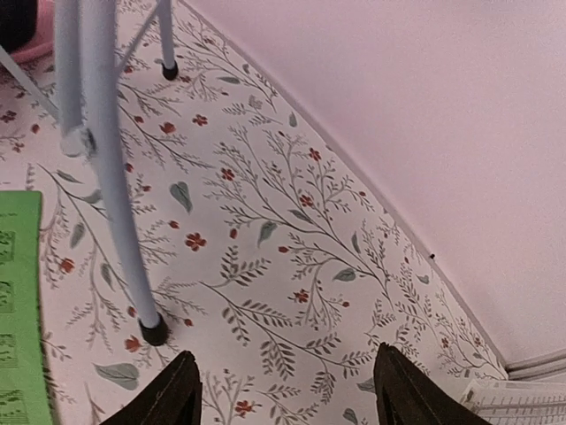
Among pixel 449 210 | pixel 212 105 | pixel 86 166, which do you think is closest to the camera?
pixel 86 166

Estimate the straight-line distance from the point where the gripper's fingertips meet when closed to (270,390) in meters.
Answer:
0.152

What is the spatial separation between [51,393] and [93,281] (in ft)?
0.302

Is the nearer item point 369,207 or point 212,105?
point 212,105

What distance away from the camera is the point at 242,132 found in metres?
0.333

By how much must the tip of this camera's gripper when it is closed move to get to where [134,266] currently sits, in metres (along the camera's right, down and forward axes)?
(-0.077, -0.024, 0.046)

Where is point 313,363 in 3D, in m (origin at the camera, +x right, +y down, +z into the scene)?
(0.026, 0.134, 0.241)

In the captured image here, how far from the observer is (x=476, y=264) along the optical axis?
14.71 inches

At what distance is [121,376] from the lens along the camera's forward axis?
0.169 metres

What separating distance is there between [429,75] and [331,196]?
0.621 feet

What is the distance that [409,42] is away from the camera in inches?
11.71

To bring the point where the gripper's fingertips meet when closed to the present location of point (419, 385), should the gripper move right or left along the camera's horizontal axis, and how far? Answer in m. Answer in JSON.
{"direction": "right", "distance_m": 0.034}

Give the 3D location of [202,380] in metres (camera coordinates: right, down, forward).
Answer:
(-0.061, 0.126, 0.196)

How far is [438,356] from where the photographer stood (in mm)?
311

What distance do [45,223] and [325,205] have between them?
28.1cm

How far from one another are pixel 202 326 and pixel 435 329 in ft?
0.936

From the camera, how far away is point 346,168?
1.275 ft

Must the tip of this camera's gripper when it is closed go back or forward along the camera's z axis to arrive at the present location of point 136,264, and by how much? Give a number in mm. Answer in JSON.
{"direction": "forward", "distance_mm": 45}

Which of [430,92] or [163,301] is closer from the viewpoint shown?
[163,301]

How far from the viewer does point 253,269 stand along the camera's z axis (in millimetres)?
260

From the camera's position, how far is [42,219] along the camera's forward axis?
18.9 centimetres

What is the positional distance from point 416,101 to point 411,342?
11.26 inches

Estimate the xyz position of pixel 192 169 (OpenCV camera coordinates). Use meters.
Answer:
(-0.088, -0.040, 0.279)

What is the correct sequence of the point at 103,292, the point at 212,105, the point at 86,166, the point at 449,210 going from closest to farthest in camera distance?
the point at 103,292, the point at 86,166, the point at 212,105, the point at 449,210

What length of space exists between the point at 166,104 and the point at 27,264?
0.216 m

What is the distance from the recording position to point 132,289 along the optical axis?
15.0 cm
